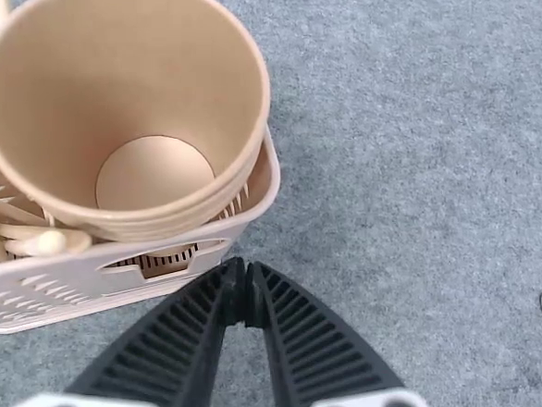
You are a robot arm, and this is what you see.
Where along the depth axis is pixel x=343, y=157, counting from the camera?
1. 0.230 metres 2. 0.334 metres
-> 2. 0.334 metres
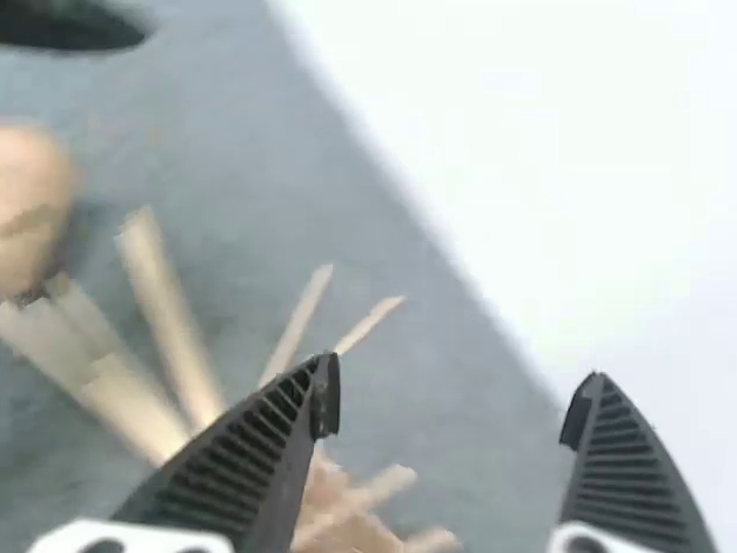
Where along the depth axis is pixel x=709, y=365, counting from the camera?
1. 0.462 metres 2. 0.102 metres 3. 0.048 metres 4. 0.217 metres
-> 1. 0.462 metres
